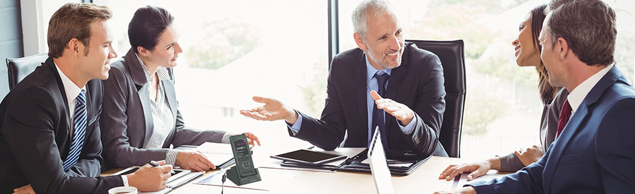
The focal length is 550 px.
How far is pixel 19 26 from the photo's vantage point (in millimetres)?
3316

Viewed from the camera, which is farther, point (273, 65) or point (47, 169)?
point (273, 65)

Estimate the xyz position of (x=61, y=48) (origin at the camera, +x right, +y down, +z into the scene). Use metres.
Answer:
(-0.81, -0.15, 1.75)

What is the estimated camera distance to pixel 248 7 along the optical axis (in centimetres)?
394

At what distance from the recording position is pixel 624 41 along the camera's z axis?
282 centimetres

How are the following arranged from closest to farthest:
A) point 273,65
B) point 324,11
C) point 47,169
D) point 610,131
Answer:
point 610,131 → point 47,169 → point 324,11 → point 273,65

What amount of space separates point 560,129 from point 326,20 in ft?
6.66

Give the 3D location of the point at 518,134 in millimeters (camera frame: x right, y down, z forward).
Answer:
(1774, 335, 4879)

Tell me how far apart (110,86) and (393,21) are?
118 centimetres

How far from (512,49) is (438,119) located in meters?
2.25

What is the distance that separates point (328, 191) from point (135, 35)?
1200 millimetres

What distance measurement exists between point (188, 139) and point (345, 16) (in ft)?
4.55

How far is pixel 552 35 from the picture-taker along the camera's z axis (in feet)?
4.70

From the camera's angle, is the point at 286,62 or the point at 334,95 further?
the point at 286,62

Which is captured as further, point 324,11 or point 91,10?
point 324,11

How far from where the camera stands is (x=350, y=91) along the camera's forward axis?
241 centimetres

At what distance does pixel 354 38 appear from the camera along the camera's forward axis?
2479 millimetres

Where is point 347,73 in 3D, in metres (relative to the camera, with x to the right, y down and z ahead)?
(0.13, -0.10, 2.44)

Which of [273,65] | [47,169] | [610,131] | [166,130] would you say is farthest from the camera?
[273,65]

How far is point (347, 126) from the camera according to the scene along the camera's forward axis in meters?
2.42

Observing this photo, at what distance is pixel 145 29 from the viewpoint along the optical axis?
2.34 m

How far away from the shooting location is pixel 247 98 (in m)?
4.24

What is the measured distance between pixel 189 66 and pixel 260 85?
0.61 metres
